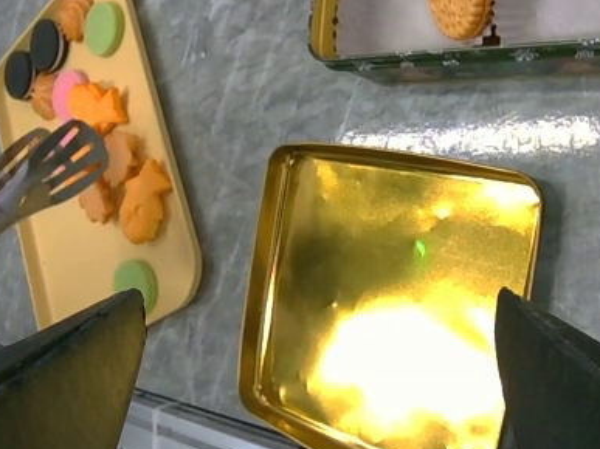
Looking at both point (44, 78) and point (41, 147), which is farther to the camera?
point (44, 78)

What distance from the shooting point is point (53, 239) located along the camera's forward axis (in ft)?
1.848

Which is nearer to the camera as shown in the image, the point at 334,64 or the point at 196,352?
the point at 334,64

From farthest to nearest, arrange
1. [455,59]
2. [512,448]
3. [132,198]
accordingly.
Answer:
[132,198] → [512,448] → [455,59]

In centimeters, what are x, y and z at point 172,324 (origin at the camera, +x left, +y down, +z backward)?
(9.5, 7.5, -46.3)

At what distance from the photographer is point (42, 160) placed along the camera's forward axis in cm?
38.4

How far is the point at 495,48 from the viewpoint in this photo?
0.251 metres

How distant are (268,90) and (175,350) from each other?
0.669 ft

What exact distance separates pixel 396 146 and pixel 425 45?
2.22 inches

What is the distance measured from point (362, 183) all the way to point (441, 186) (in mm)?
51

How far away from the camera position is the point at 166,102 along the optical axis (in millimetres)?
470

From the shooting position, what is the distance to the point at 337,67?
0.312 meters

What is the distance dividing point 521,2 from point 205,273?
0.273 metres

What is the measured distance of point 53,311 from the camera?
1.843 feet

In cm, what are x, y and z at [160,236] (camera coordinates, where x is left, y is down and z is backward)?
(10.4, 0.9, -46.6)

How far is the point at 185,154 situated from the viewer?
45.6 centimetres

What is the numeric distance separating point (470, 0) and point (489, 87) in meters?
0.048

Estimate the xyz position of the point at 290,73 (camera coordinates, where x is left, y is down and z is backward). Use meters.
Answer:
(0.006, -0.097, -0.392)

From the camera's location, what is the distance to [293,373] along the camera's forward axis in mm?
384

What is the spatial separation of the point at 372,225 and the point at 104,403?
0.239 meters

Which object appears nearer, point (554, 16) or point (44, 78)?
point (554, 16)

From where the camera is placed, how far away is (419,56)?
10.92 inches

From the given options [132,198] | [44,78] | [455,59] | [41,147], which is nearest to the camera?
[455,59]
